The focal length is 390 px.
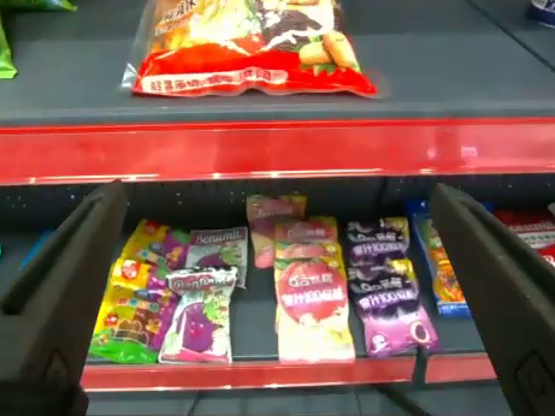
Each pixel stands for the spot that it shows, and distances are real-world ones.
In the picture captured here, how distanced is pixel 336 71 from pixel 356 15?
165 millimetres

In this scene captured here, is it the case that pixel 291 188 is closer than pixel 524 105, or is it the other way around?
pixel 524 105

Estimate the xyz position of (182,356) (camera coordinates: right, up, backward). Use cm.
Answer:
(-13.6, -21.3, -55.4)

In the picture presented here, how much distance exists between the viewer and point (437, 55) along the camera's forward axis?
350mm

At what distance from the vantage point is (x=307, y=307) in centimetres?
60.5

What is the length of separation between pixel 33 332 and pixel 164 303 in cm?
56.9

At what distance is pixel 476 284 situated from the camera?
0.11 meters

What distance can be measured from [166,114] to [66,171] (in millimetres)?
83

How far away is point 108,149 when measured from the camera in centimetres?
26.8

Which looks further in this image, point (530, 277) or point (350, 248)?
point (350, 248)

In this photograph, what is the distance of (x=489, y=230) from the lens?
0.11 m

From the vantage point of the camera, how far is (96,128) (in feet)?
0.86

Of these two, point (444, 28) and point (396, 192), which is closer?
point (444, 28)

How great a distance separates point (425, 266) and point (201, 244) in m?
0.38

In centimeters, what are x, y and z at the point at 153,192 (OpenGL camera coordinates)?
(-22.7, 2.7, -71.0)

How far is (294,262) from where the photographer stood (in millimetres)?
640

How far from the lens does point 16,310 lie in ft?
0.25

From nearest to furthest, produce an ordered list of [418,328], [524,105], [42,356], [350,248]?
[42,356], [524,105], [418,328], [350,248]

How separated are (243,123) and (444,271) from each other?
50.5cm

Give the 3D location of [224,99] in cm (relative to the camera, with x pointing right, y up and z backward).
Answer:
(-3.9, 7.8, -28.5)

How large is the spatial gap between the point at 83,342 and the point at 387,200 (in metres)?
0.71

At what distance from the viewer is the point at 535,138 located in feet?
0.96

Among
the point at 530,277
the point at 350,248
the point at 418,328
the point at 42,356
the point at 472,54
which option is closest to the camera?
the point at 42,356
